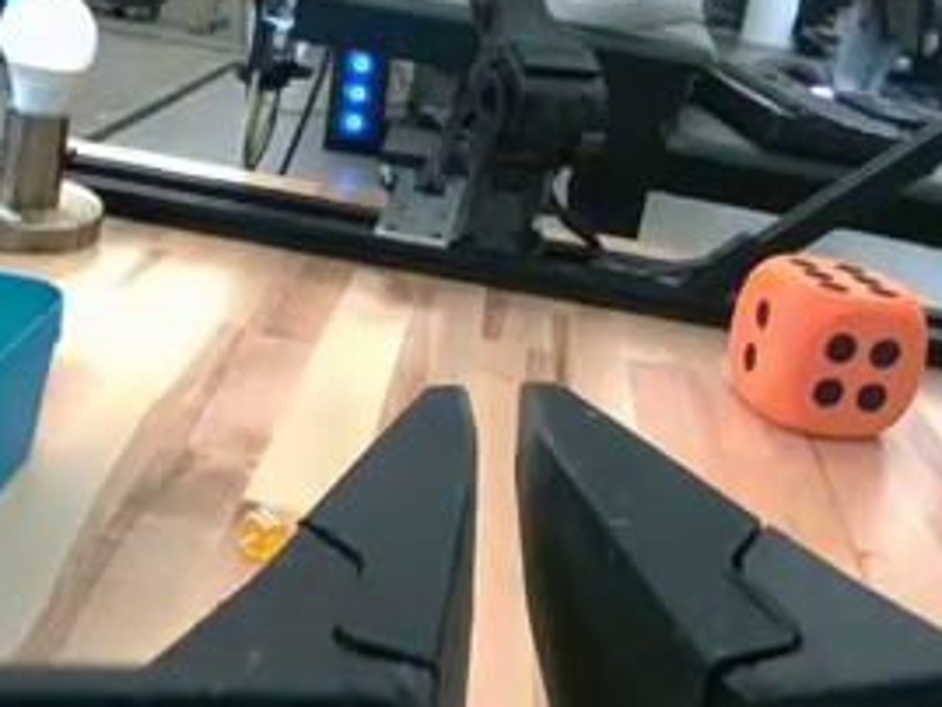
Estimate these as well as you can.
Given a 6.2 centimetres finger opening, is the die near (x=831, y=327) too wide?
A: Yes
B: No
A: Yes

Should the die be moved right or left so that it lands in the horizontal middle of the photo?
A: left
B: right
A: left

